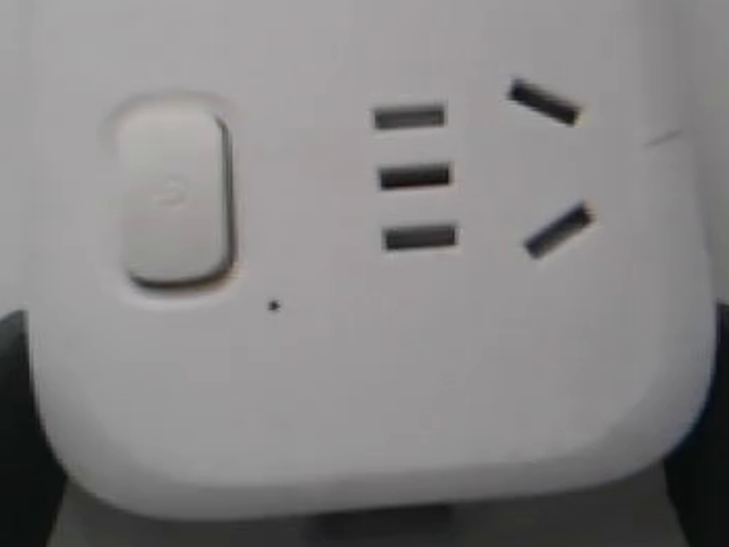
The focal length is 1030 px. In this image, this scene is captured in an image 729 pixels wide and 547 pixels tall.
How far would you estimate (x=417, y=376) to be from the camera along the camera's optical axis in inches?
3.84

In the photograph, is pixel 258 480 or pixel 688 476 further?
pixel 688 476

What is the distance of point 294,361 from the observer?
9.8cm

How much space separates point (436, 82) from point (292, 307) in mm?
26

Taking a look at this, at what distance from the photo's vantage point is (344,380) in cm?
9.7

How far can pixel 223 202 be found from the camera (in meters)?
0.10

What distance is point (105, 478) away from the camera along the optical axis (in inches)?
3.90

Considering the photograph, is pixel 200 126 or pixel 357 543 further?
pixel 357 543

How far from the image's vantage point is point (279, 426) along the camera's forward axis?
9.7 centimetres

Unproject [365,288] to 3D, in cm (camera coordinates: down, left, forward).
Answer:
(0.1, 0.0, 9.8)

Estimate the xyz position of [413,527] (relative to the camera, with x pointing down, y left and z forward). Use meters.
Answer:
(0.032, -0.006, 0.136)

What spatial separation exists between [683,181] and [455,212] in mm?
23

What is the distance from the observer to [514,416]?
0.320 ft

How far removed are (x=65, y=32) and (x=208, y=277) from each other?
0.03 meters

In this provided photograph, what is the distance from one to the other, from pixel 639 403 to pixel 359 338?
27 millimetres

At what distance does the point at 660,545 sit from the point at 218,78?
0.274 feet

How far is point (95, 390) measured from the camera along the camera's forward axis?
9.8cm

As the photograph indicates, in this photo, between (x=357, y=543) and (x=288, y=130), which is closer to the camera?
(x=288, y=130)

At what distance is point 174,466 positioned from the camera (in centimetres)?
9.7

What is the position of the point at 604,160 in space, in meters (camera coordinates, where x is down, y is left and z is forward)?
(-0.011, -0.023, 0.099)
